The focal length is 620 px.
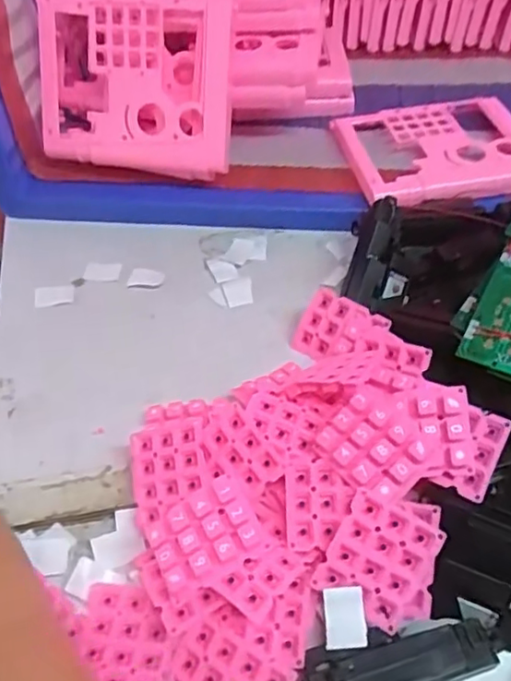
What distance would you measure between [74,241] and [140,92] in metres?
0.136

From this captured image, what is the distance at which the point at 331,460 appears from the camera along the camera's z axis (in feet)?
1.159

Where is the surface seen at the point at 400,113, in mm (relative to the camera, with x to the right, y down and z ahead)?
(135, -210, 573)

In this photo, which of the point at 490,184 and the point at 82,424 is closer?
the point at 82,424

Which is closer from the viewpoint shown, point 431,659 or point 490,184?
point 431,659

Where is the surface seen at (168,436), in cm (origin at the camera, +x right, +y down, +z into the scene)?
(-5.2, 5.8, 37.1)

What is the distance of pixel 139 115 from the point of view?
53.7 centimetres

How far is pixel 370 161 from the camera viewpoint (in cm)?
56.7

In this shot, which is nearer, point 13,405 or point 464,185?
point 13,405

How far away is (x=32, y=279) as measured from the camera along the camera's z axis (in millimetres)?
499

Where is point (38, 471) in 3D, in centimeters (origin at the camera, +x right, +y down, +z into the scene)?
(-13.7, 8.2, 38.9)

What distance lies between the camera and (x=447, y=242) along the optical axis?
48.1 cm

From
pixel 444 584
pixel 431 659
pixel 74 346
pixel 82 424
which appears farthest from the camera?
pixel 74 346

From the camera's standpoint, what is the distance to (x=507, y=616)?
31.6cm

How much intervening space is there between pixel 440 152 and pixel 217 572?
1.316 ft

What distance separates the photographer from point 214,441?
362 millimetres

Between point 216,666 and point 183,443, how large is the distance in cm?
11.9

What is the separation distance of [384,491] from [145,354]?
0.209m

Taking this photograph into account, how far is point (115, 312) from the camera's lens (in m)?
0.485

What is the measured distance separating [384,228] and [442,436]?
181 millimetres

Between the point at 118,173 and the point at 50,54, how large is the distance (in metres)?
0.126

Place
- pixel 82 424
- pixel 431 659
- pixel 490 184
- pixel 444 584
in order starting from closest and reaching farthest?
pixel 431 659, pixel 444 584, pixel 82 424, pixel 490 184

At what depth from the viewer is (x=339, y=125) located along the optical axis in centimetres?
58.0
